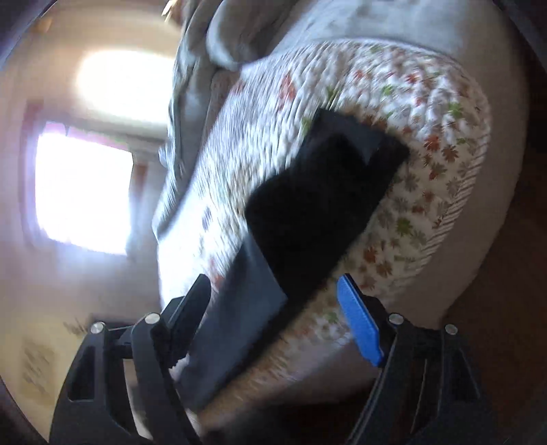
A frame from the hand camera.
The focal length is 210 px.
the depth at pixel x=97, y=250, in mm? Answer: That's 1962 mm.
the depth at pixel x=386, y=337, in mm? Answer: That's 63 mm.
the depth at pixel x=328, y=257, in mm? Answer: That's 178 mm.
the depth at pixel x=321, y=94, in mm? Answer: That's 207 mm.
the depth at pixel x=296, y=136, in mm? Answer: That's 237 mm.
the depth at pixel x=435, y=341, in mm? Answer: That's 53 mm.
